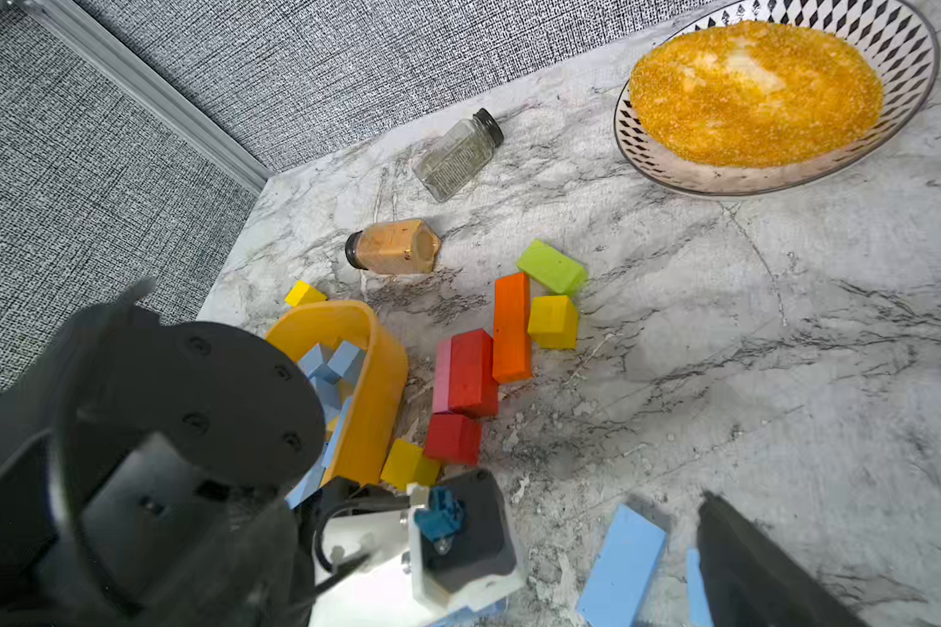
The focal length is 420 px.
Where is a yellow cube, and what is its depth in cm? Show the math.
Pixel: (555, 312)
Endpoints: (552, 348), (553, 296)
Size in pixels = sqrt((553 - 552)**2 + (348 - 296)**2) = 52 px
Physical size ~ 3.9 cm
Depth = focal length * physical size / size in pixels = 420 * 3.9 / 52 = 31.5 cm
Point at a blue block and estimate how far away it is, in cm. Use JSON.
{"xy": [632, 546], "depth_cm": 23.8}
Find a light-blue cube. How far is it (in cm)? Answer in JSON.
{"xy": [348, 356], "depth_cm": 40.5}
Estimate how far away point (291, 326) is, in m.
0.43
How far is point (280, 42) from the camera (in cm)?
62.3
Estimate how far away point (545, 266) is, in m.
0.37
